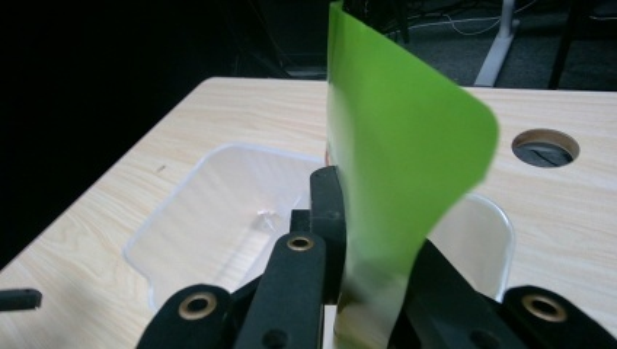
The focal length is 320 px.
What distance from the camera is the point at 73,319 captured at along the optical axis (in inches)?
12.82

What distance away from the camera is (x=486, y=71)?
1247 millimetres

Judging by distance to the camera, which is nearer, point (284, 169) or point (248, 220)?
point (284, 169)

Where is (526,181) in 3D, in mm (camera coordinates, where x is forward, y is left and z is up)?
(269, -186, -6)

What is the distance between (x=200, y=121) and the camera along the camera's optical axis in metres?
0.512

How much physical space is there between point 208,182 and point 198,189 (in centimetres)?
1.1

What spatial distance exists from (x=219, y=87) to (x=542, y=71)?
4.115ft

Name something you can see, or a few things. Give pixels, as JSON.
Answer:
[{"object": "clear bin", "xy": [219, 211]}, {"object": "green pouch", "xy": [396, 173]}]

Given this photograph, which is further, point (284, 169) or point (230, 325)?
point (284, 169)

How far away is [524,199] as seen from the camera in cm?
25.8

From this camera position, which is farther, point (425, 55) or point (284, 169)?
point (425, 55)

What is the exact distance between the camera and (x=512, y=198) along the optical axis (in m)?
0.262

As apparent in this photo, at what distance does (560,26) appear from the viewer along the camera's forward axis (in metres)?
1.337

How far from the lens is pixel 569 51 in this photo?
1.225 m

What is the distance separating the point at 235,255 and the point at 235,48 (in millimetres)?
1314

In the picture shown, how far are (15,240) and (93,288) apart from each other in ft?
2.493

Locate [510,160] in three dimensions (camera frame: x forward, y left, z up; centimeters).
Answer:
(28.7, -18.4, 1.2)

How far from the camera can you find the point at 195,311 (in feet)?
0.185
